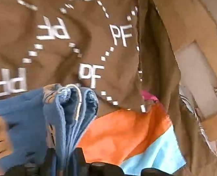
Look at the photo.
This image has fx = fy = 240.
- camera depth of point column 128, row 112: 11.7 in
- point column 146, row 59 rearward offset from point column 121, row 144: 2.9 in
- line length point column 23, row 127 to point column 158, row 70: 8.3 in
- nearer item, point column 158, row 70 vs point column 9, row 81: Point column 9, row 81
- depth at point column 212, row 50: 17.2 in
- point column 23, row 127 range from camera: 8.5 in
